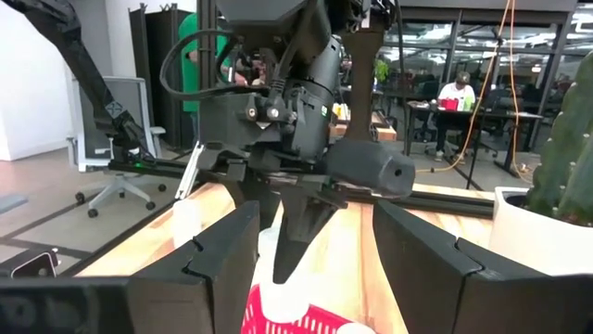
**Question:** I wonder which is closer to the gripper fingertips, the basket at (328, 319) or the white bottle at (186, 225).
**Answer:** the basket

